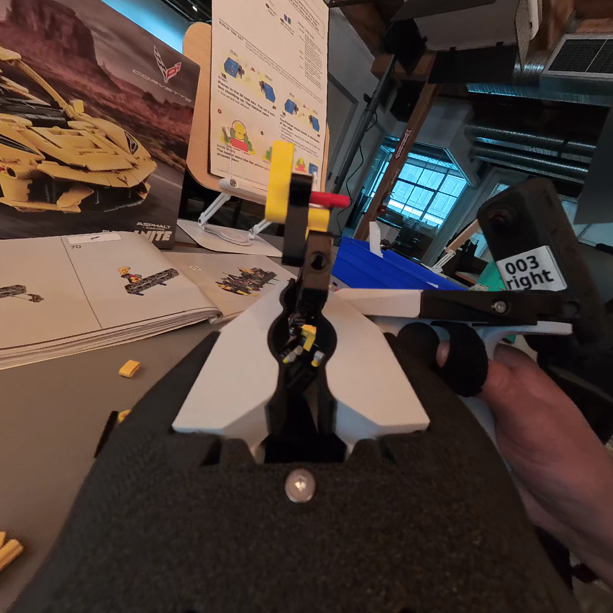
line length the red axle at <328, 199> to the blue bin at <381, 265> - 0.517 metres
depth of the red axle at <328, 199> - 0.098 metres
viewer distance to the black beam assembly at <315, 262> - 0.086 metres
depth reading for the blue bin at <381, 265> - 0.586 metres
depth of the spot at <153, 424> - 0.064 metres
